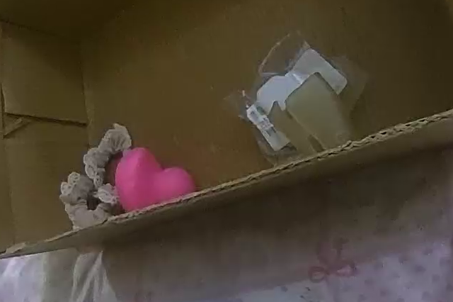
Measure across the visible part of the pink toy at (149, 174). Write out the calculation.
Actual size ≈ 4.0 cm
Endpoints: (114, 185), (177, 166)
Size in pixels = sqrt((177 - 114)^2 + (185 - 166)^2) = 66 px
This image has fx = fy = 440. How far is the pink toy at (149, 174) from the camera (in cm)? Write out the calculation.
Distance from the camera = focal length * actual size / size in pixels = 440 * 4.0 / 66 = 26.7 cm
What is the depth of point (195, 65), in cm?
27.3
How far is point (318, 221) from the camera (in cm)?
22.0
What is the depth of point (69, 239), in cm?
21.2
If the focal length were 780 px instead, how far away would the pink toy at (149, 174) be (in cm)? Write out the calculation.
Distance from the camera = focal length * actual size / size in pixels = 780 * 4.0 / 66 = 47.3 cm
